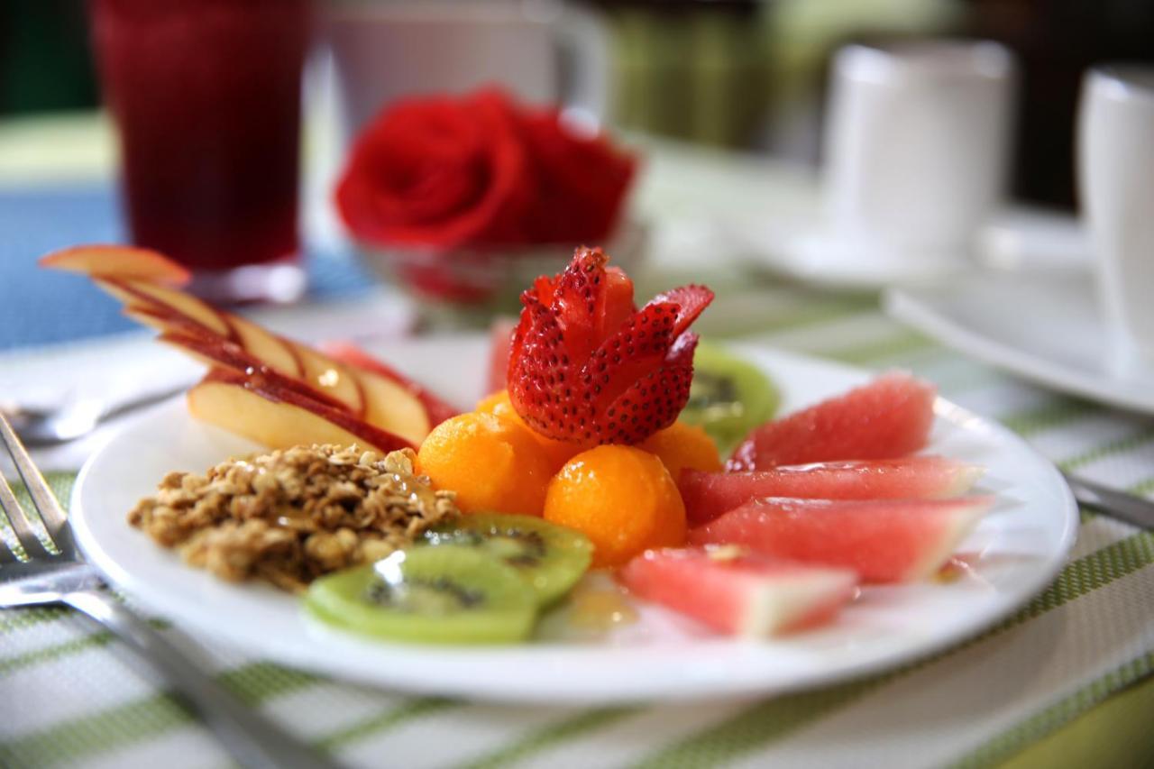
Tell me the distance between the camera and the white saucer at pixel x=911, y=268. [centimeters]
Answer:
67.9 centimeters or so.
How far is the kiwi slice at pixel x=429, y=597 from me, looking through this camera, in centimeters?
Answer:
Estimated at 36.1 centimeters.
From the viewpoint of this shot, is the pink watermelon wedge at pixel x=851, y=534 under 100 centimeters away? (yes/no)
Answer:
yes
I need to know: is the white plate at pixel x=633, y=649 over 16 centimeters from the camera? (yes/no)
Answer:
yes
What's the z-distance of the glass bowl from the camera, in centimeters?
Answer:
59.8 centimeters.
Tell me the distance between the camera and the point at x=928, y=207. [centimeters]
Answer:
About 71.0 centimeters.
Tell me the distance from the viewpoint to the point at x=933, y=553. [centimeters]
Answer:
37.7 centimeters from the camera.
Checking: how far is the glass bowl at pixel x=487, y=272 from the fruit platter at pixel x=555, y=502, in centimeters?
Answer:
It's about 19.9 centimeters.
